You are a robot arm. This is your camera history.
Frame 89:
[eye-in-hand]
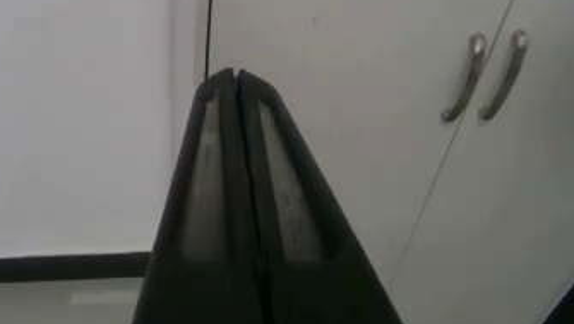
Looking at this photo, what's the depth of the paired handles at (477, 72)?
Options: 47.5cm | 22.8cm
47.5cm

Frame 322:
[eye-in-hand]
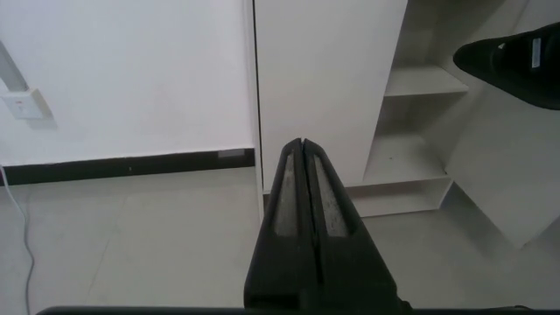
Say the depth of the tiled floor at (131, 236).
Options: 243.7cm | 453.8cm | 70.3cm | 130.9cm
70.3cm

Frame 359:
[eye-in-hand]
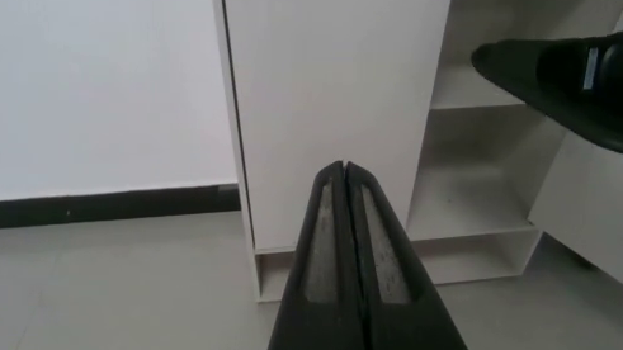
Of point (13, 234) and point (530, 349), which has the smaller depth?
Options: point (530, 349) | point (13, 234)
point (530, 349)

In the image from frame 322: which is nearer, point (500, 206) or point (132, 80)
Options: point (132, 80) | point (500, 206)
point (500, 206)

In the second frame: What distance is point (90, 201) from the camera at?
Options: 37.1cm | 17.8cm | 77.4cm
77.4cm

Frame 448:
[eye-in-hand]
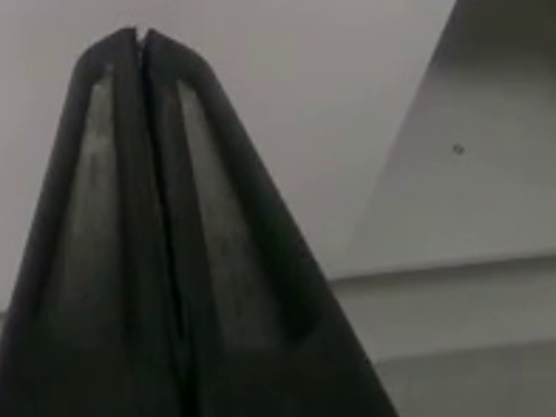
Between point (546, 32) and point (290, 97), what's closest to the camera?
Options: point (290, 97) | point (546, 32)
point (290, 97)

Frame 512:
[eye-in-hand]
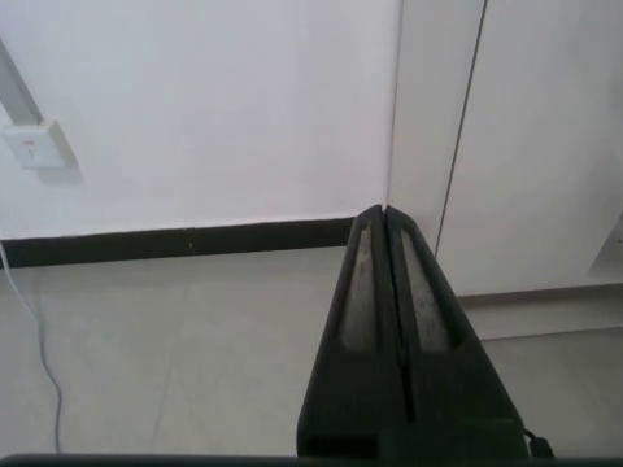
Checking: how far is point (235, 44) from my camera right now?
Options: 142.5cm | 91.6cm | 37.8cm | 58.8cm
58.8cm

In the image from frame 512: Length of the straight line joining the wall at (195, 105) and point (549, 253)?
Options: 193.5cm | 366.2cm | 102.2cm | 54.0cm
54.0cm

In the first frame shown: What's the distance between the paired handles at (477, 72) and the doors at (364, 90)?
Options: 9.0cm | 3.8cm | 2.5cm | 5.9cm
9.0cm

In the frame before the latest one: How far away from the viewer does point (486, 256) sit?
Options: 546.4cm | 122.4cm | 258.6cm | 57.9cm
57.9cm

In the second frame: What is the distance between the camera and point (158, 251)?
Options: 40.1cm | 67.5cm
67.5cm

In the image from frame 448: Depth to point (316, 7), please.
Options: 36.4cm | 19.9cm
36.4cm

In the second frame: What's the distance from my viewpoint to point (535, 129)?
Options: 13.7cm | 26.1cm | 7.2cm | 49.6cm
49.6cm

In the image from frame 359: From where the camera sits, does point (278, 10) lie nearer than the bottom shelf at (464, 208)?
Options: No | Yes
Yes

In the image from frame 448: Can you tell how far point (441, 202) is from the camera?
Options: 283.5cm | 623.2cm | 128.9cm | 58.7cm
58.7cm

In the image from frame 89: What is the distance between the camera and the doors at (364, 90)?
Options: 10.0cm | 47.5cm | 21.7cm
47.5cm

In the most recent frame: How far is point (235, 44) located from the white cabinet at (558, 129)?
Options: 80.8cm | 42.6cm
42.6cm

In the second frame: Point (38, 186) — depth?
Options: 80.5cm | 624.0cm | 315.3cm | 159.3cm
80.5cm

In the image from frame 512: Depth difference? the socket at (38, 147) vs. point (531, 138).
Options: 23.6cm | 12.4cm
23.6cm

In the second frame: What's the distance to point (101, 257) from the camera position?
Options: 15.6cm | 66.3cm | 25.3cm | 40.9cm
66.3cm

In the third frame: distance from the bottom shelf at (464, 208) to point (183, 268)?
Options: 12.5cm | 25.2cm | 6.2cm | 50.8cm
50.8cm

